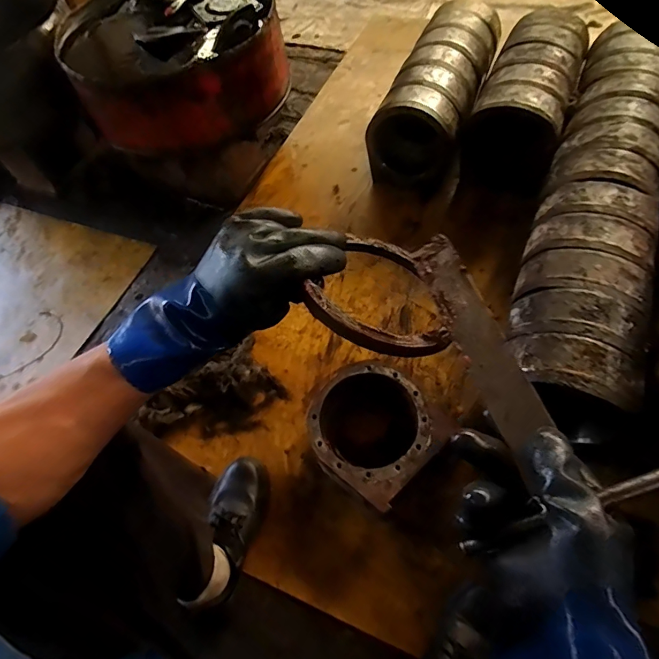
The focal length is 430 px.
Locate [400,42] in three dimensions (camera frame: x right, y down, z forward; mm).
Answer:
(257, -1036, 1548)

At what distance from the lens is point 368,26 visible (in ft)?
5.150

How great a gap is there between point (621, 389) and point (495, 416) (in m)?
0.442

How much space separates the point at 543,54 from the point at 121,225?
1170mm

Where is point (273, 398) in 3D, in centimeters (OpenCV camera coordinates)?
(-11.9, 14.5, 90.6)

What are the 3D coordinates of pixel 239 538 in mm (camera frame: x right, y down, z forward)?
(-146, 340, 696)

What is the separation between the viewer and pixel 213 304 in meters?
0.366

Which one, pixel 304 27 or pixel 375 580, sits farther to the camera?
pixel 304 27

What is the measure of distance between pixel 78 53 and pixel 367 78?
33.39 inches

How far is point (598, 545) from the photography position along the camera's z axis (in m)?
0.231

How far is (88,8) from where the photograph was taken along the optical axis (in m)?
1.072

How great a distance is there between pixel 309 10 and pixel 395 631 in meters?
2.024

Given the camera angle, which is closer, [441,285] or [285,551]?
[441,285]

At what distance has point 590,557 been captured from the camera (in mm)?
231

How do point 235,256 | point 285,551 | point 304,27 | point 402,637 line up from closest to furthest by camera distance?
point 235,256, point 402,637, point 285,551, point 304,27

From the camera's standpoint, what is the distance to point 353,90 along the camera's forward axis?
4.619 feet

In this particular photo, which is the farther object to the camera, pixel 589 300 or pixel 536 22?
pixel 536 22

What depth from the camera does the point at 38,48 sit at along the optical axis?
1043 millimetres

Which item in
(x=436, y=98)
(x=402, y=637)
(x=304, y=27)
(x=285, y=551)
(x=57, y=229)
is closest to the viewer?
(x=402, y=637)

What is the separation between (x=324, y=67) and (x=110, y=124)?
803 millimetres

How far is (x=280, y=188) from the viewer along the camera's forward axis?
1215mm

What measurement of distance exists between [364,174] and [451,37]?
1.283ft

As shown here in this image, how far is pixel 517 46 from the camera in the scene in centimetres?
104.9
